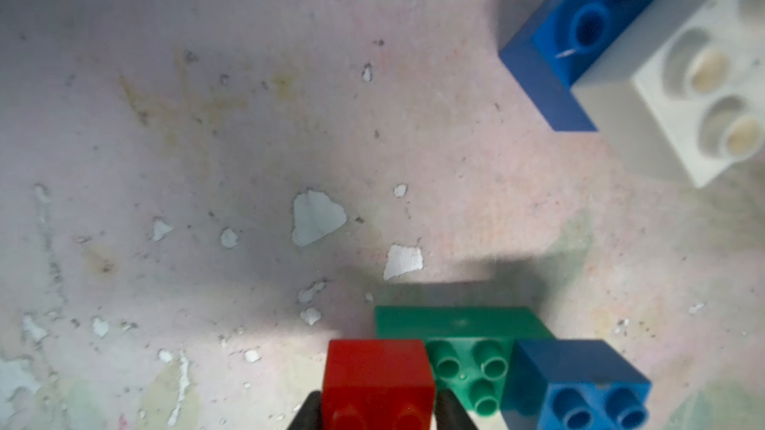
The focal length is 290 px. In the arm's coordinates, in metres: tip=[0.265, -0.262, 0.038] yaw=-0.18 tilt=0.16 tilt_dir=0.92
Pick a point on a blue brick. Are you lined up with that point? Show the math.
Blue brick: at (574, 399)
Spot straight below the gripper: (380, 393)
Error right in the image: about 0.054 m
Error up in the image: about 0.011 m (measured parallel to the ground, though from here the point appears below the landing spot)
Image right, in the arm's axes = (cos(yaw), sin(yaw)) = (cos(-0.18), sin(-0.18)) = (0.984, -0.179)
Image up, in the arm's axes = (-sin(yaw), cos(yaw)) = (0.179, 0.984)
Move = error right * image right + error up * image up = 0.054 * (0.984, -0.179) + 0.011 * (0.179, 0.984) = (0.055, 0.001) m
Goal = tip + move = (0.265, -0.262) + (0.055, 0.001) = (0.320, -0.261) m
Distance to move = sqrt(0.055^2 + 0.001^2) = 0.055 m
Lined up (within 0.02 m)? 0.055 >= 0.02, so no
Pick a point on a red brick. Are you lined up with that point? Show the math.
Red brick: at (377, 382)
Spot straight below the gripper: (380, 393)
Error right in the image: about -0.002 m
Error up in the image: about 0.016 m
Image right, in the arm's axes = (cos(yaw), sin(yaw)) = (cos(-0.18), sin(-0.18)) = (0.984, -0.179)
Image up, in the arm's axes = (-sin(yaw), cos(yaw)) = (0.179, 0.984)
Move = error right * image right + error up * image up = -0.002 * (0.984, -0.179) + 0.016 * (0.179, 0.984) = (0.001, 0.016) m
Goal = tip + move = (0.265, -0.262) + (0.001, 0.016) = (0.266, -0.246) m
Distance to move = sqrt(0.001^2 + 0.016^2) = 0.016 m
Lined up (within 0.02 m)? 0.016 < 0.02, so yes
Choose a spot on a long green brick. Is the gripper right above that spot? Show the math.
Long green brick: at (463, 346)
Spot straight below the gripper: (380, 393)
Error right in the image: about 0.028 m
Error up in the image: about 0.012 m
Image right, in the arm's axes = (cos(yaw), sin(yaw)) = (cos(-0.18), sin(-0.18)) = (0.984, -0.179)
Image up, in the arm's axes = (-sin(yaw), cos(yaw)) = (0.179, 0.984)
Move = error right * image right + error up * image up = 0.028 * (0.984, -0.179) + 0.012 * (0.179, 0.984) = (0.030, 0.007) m
Goal = tip + move = (0.265, -0.262) + (0.030, 0.007) = (0.295, -0.255) m
Distance to move = sqrt(0.030^2 + 0.007^2) = 0.031 m
Lined up (within 0.02 m)? 0.031 >= 0.02, so no
